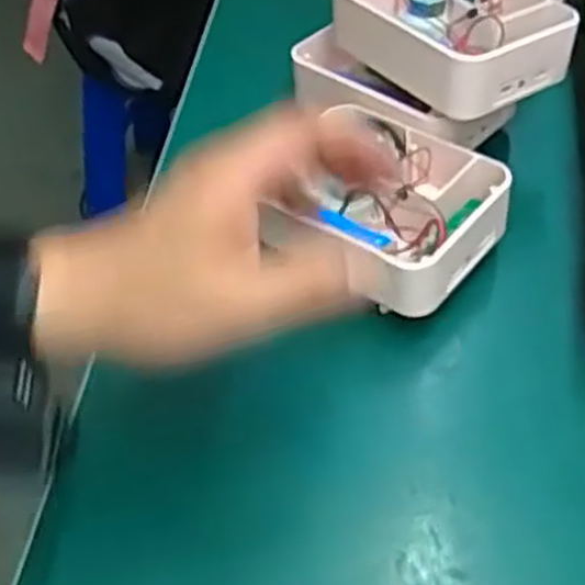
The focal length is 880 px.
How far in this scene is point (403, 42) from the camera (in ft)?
1.625

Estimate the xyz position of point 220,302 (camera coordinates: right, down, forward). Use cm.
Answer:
(-2.6, 0.3, 32.4)

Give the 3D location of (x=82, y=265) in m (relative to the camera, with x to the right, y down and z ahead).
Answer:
(-0.076, -0.010, 0.329)

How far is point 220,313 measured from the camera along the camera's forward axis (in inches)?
12.84

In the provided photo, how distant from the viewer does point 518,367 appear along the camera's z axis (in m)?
0.467

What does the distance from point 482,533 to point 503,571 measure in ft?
0.064

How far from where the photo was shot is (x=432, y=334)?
0.476m

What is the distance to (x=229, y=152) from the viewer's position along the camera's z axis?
13.43 inches

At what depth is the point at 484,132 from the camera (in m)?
0.543

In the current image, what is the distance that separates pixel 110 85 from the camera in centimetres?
104.4

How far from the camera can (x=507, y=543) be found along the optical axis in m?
0.411

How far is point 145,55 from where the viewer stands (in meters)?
0.925

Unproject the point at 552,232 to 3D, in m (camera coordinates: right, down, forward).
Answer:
(0.165, -0.038, 0.539)
